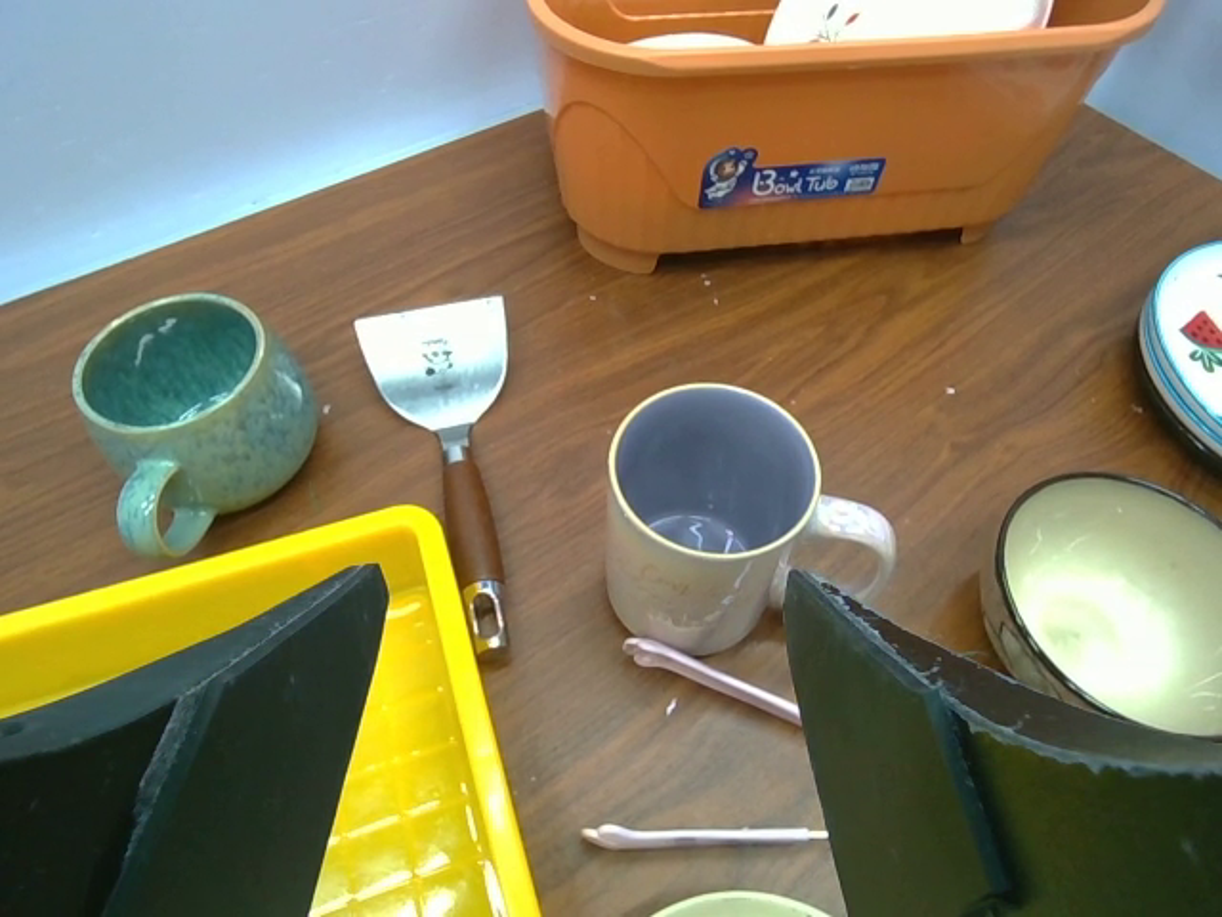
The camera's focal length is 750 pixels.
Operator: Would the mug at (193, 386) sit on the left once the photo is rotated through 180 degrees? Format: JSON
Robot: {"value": "no"}
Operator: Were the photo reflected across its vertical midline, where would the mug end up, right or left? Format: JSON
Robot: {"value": "right"}
